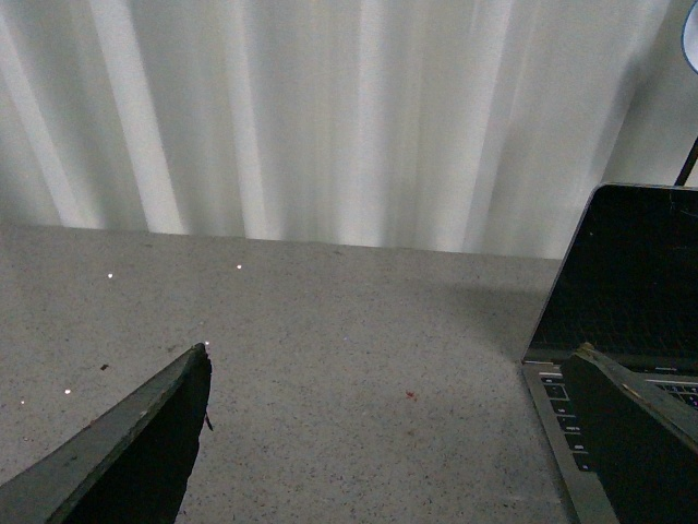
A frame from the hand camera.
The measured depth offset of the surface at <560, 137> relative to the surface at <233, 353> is 11.6 centimetres.
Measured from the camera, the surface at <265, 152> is 58.3 centimetres away.
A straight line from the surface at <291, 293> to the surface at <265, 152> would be 19.4 centimetres long.
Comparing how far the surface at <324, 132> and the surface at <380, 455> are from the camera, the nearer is the surface at <380, 455>.
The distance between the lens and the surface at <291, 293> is 54.9 centimetres.
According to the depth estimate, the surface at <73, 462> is 6.3 centimetres from the camera.
